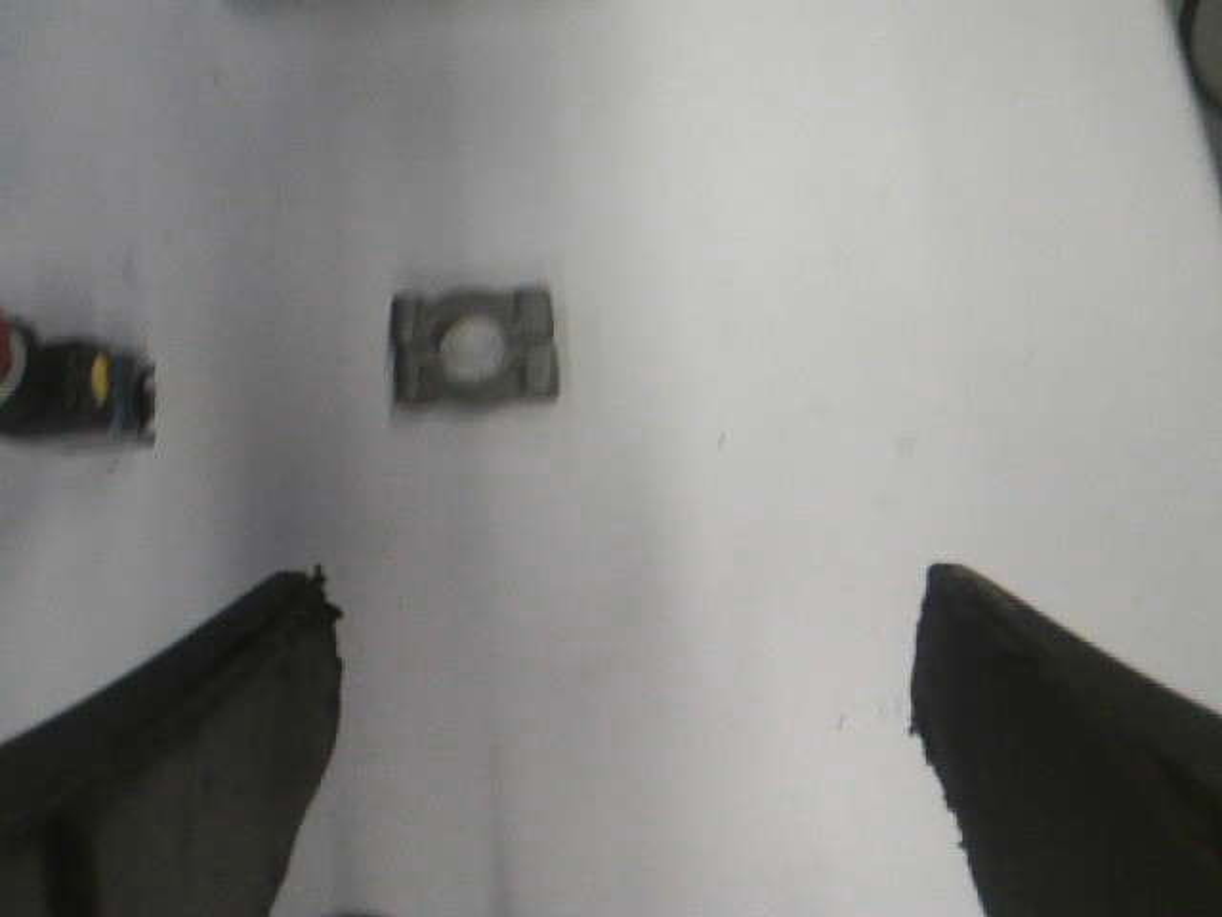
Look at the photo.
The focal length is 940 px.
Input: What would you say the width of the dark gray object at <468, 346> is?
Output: 51 mm.
